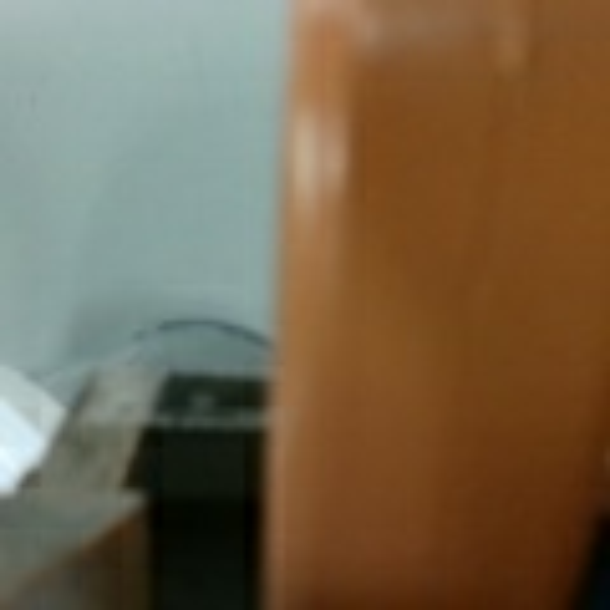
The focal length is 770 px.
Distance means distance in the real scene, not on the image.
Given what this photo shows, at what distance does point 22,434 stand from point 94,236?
149 millimetres

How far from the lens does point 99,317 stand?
33.2 centimetres

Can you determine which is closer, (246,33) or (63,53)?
(246,33)

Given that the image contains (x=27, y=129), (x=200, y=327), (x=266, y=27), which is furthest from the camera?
(x=27, y=129)

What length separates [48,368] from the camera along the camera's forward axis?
1.215 ft

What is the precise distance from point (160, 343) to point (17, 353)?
0.464ft

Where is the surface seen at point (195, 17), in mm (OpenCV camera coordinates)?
(-43, -100, 250)

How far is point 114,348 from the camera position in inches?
12.85

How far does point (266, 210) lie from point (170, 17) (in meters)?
0.075

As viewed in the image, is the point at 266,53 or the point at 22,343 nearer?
the point at 266,53

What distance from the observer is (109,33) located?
28.6 cm

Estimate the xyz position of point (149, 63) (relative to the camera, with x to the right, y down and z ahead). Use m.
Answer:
(-0.063, -0.093, 0.273)

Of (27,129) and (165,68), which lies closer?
(165,68)

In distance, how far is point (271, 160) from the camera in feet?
0.789

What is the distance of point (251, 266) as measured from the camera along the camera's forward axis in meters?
0.257

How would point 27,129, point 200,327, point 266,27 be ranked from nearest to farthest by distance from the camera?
point 266,27, point 200,327, point 27,129

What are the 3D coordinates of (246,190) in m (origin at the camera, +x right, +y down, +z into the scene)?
(-0.027, -0.045, 0.251)

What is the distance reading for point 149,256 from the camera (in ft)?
0.973

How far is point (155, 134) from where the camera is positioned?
0.279m

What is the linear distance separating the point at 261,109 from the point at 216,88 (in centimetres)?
2.3

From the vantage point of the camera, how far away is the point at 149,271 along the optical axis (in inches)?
11.74

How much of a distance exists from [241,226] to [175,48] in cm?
6.4

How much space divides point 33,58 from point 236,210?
139 mm
